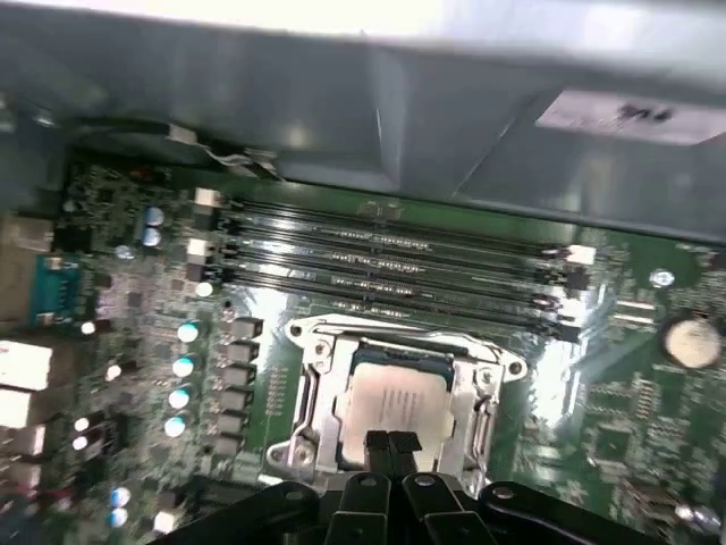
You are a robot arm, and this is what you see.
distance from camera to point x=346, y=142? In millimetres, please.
~140 millimetres
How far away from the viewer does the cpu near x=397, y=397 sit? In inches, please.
~7.4 inches
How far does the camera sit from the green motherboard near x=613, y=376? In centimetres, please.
~18.8 centimetres
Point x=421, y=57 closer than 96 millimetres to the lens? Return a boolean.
True
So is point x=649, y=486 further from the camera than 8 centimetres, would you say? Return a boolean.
True
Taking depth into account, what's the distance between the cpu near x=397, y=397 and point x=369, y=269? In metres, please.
~0.055 metres
